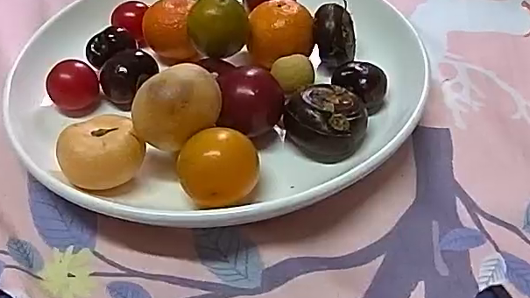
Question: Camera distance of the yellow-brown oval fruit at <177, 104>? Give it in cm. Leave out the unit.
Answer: 25.3

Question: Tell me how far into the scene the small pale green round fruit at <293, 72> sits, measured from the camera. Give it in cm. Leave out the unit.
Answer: 31.0

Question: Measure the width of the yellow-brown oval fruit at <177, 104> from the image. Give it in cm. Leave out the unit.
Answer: 4.7

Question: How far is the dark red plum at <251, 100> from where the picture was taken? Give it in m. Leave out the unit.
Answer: 0.278

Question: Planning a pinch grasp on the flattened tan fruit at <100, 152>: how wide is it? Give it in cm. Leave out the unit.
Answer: 4.3

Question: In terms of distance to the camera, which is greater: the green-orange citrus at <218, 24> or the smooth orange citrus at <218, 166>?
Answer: green-orange citrus

